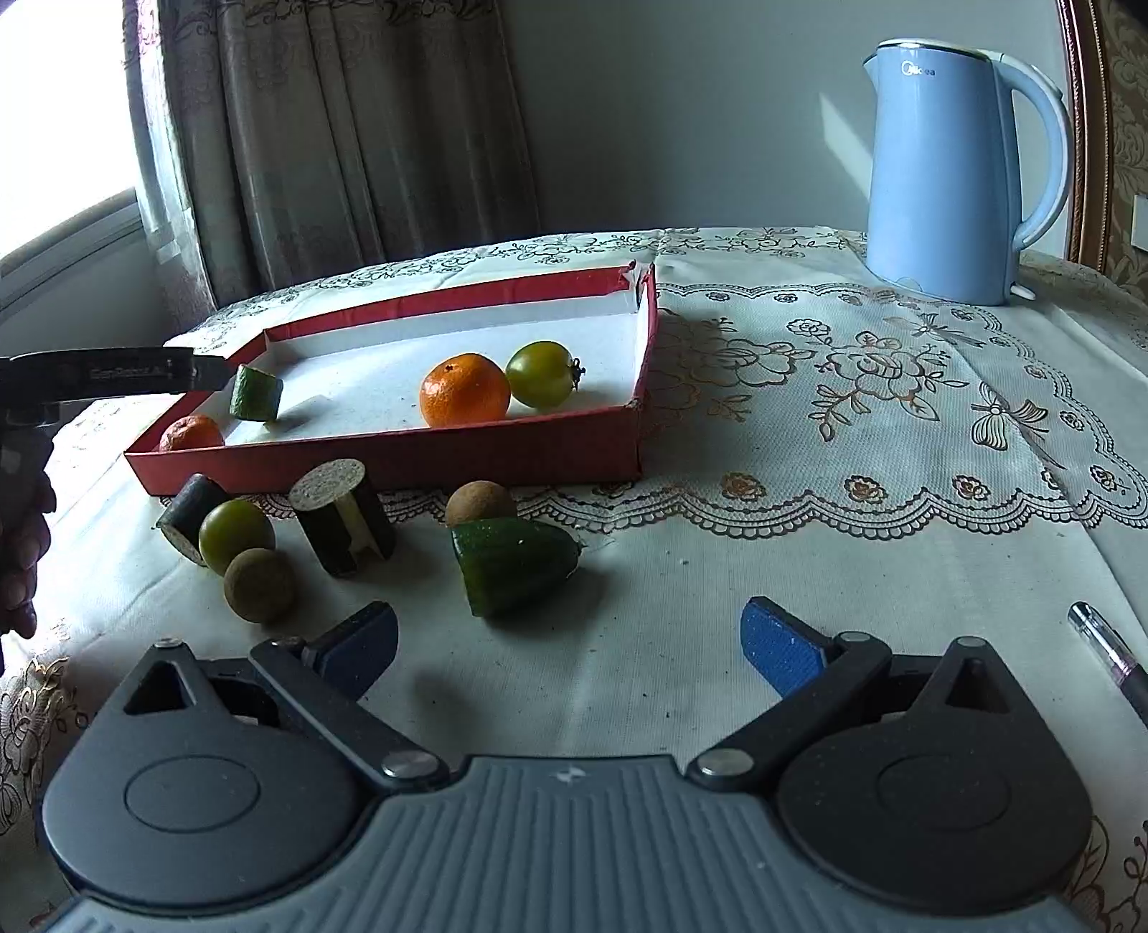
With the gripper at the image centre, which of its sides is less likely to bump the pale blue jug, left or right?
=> left
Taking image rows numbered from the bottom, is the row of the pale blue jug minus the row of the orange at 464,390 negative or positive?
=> positive
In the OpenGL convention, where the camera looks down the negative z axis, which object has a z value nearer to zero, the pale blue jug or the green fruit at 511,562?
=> the green fruit
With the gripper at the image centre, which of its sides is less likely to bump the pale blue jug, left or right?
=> left
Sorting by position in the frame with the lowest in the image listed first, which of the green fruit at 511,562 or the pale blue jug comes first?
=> the green fruit
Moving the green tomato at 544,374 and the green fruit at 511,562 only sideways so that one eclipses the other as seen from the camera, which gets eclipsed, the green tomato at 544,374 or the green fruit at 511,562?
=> the green tomato
